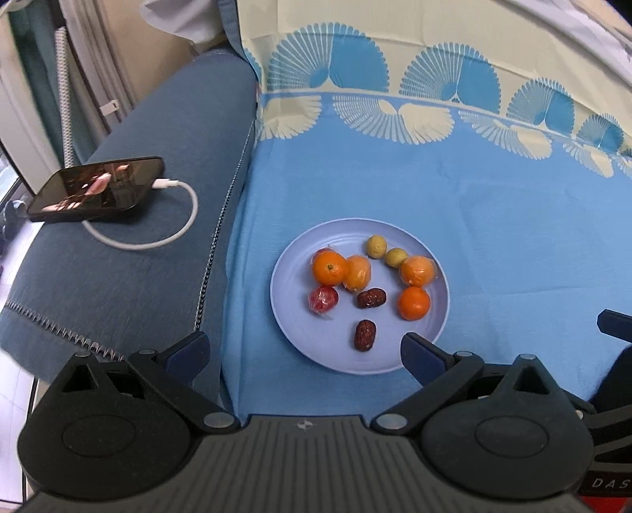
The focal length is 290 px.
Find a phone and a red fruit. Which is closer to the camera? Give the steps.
Phone: pixel (99, 189), depth ≈ 22.0 cm
Red fruit: pixel (321, 300), depth ≈ 30.9 cm
Depths: 22.0 < 30.9
Closer: phone
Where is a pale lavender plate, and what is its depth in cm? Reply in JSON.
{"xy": [326, 339], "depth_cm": 30.6}
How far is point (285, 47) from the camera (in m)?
0.495
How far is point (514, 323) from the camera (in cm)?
29.8
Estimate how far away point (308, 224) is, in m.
0.411
